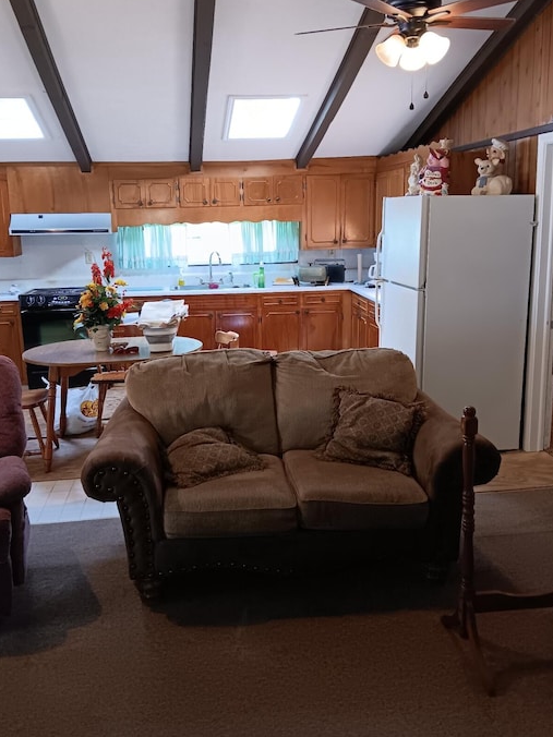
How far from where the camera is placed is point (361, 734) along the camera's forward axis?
7.37ft

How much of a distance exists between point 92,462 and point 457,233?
2838 mm

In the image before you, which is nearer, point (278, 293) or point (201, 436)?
point (201, 436)

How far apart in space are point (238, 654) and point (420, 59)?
2.77 m

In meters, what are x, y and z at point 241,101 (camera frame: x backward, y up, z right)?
(-6.17, 2.32, -0.30)

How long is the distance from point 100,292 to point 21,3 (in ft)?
5.85

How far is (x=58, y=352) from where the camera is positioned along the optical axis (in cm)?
472

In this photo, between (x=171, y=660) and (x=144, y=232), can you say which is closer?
(x=171, y=660)

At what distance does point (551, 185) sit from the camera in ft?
14.7

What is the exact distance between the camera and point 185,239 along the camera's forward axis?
25.4ft

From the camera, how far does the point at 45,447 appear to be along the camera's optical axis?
4.70 m

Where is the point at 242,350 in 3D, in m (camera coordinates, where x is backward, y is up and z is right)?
(-3.67, 0.09, -0.17)

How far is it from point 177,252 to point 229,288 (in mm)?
745

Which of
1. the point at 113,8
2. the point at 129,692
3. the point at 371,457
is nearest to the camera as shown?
the point at 129,692

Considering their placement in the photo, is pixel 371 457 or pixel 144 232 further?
pixel 144 232

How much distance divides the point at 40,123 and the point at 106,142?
644 mm

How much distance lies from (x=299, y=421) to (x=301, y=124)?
3.93 metres

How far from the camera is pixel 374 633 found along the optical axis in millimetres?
2780

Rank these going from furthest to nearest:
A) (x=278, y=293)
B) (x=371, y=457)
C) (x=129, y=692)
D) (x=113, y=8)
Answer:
(x=278, y=293)
(x=113, y=8)
(x=371, y=457)
(x=129, y=692)

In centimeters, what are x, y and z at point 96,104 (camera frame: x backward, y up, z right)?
(-585, 219, -149)

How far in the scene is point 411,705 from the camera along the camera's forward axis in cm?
237

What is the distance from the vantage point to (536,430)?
4.81 m

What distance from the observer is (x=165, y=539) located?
9.43 ft
